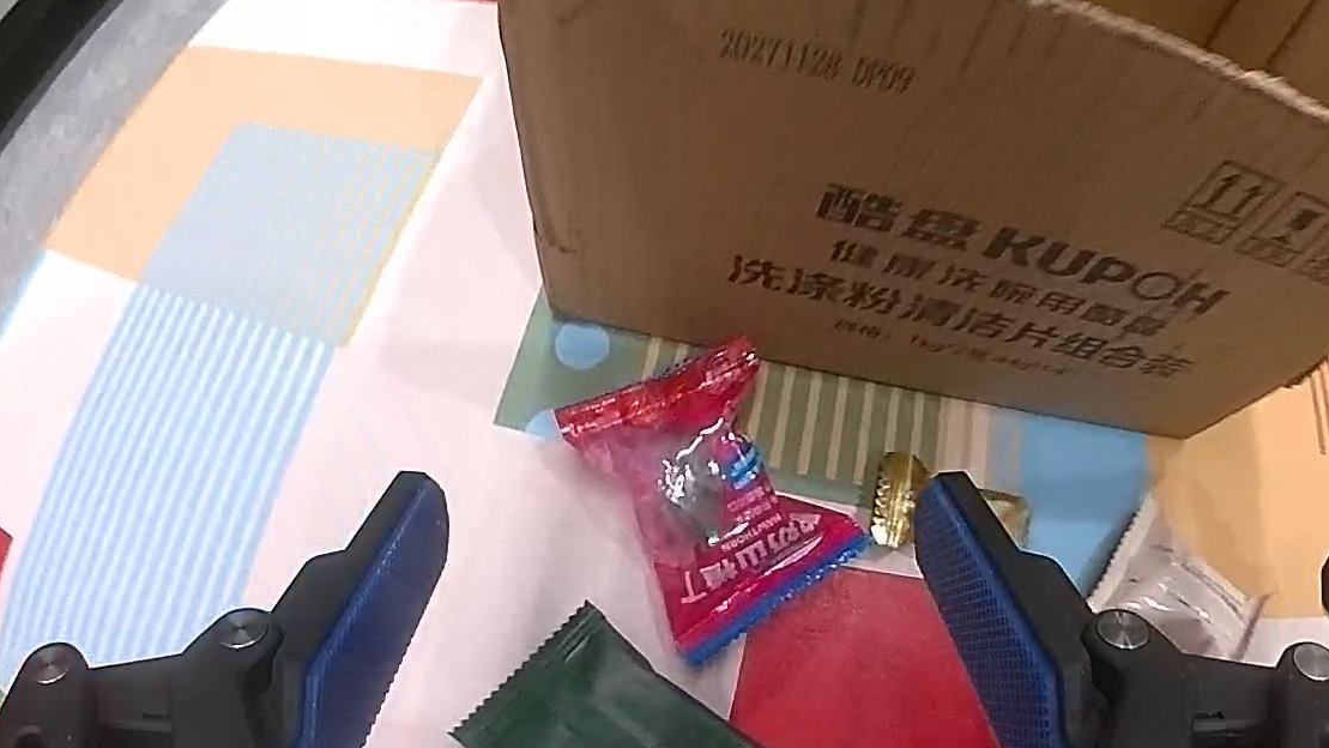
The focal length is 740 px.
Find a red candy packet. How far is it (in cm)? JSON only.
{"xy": [732, 547], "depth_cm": 17.6}
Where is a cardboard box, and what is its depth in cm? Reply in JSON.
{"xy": [912, 59], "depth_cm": 11.3}
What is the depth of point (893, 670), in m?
0.183
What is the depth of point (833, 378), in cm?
22.9
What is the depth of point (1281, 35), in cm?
18.4
